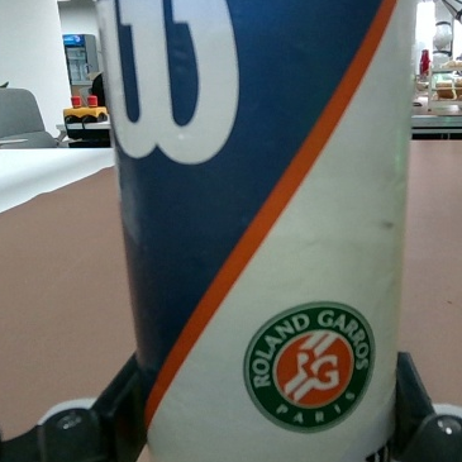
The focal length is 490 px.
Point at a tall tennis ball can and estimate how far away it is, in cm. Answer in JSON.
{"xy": [256, 14], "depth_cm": 8.3}
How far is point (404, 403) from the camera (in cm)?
12.4
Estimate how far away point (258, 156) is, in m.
0.09
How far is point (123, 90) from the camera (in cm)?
9.6
